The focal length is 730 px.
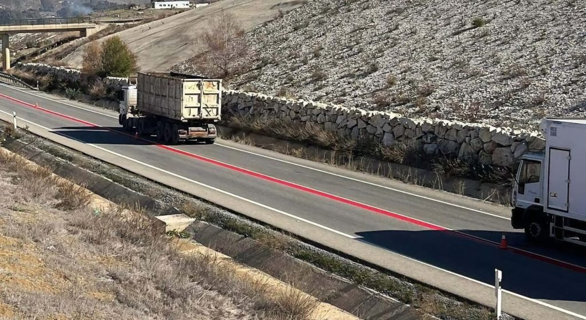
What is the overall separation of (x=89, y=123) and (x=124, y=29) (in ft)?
151

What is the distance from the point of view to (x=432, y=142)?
23.1 metres

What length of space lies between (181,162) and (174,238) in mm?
10243

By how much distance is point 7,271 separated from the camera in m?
9.34

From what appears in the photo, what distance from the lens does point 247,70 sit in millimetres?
46656

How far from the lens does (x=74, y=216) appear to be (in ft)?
46.4

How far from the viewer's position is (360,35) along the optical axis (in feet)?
157

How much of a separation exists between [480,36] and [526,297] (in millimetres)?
31084

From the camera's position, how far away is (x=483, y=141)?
21203 mm

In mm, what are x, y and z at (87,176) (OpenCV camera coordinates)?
(-6049, 472, 21391)

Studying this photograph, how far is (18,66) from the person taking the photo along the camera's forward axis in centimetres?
7244

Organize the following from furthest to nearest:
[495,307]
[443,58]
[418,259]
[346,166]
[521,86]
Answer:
[443,58] → [521,86] → [346,166] → [418,259] → [495,307]

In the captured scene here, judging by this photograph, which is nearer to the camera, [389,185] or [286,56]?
[389,185]

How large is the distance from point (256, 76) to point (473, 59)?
45.1 feet

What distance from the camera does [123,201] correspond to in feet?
61.8

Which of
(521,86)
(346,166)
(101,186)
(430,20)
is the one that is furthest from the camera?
(430,20)

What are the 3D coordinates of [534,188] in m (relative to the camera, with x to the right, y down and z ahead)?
(4.94, 0.58, 14.83)

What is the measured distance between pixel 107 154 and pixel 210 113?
507 centimetres

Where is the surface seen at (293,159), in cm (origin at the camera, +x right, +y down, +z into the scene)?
(1, -2, 2644)

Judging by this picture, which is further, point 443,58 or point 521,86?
point 443,58

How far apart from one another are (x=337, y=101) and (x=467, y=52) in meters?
8.59

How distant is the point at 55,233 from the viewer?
40.5ft

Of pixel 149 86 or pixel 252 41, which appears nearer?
pixel 149 86
